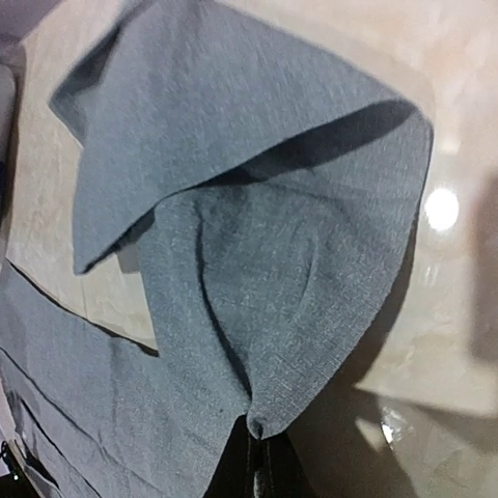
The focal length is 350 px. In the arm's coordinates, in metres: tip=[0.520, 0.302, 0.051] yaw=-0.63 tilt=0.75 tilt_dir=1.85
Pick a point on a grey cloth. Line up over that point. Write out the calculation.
Grey cloth: at (259, 168)
Spot straight below the gripper: (267, 423)
Gap right in the image ≈ -0.014 m
Gap up in the image ≈ 0.080 m
Image right, in the arm's axes = (cos(yaw), sin(yaw)) = (cos(-0.63), sin(-0.63)) = (0.808, -0.589)
Image up, in the arm's axes = (-sin(yaw), cos(yaw)) = (0.589, 0.808)
Move = gap right × image right + gap up × image up = -0.014 × (0.808, -0.589) + 0.080 × (0.589, 0.808) = (0.036, 0.073) m
Goal = tip + move = (0.520, 0.302) + (0.036, 0.073) = (0.556, 0.375) m
Distance to move = √(0.036² + 0.073²) = 0.081 m
Already lined up (within 0.02 m)? 0.081 ≥ 0.02, so no
